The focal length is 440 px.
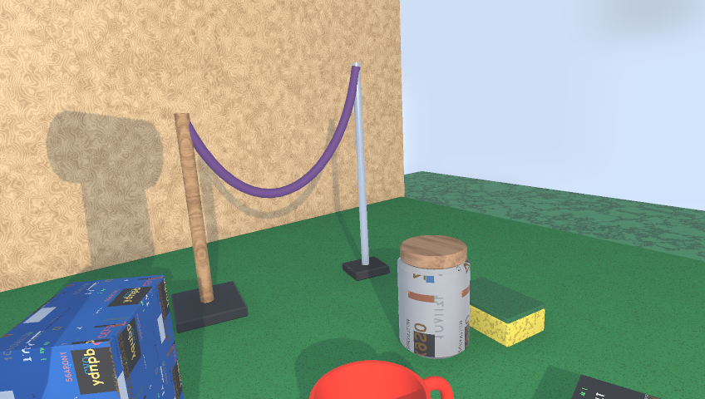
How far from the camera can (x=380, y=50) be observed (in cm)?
113.1

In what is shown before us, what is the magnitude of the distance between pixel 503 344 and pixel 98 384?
16.17 inches

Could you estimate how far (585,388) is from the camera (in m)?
0.383

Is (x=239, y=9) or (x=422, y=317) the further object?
(x=239, y=9)

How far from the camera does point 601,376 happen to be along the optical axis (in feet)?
1.444

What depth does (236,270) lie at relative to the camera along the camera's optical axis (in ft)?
2.525

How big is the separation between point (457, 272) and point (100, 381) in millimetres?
333

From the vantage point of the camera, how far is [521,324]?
1.646 feet

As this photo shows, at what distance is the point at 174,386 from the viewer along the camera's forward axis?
1.084 feet

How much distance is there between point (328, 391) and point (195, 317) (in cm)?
31.0

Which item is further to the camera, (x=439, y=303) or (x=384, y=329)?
(x=384, y=329)

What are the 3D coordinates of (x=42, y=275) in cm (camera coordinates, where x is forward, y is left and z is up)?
(76.3, 53.9, -13.2)

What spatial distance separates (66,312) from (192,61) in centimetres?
69.0

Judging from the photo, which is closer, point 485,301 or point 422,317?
point 422,317

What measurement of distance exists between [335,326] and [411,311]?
0.130 metres

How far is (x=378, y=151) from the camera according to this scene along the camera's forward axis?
1180mm

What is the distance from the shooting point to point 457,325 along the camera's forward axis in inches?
18.65

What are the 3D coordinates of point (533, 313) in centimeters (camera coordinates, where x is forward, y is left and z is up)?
(51.2, -21.1, -13.3)

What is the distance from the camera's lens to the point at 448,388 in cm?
34.1

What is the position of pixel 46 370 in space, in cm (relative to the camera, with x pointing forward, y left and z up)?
(23.6, 16.5, -9.2)

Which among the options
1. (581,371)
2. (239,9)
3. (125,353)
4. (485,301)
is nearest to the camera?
(125,353)

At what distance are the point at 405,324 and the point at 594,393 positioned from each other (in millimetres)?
190

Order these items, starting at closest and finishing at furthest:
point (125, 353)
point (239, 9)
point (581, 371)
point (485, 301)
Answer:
point (125, 353) < point (581, 371) < point (485, 301) < point (239, 9)
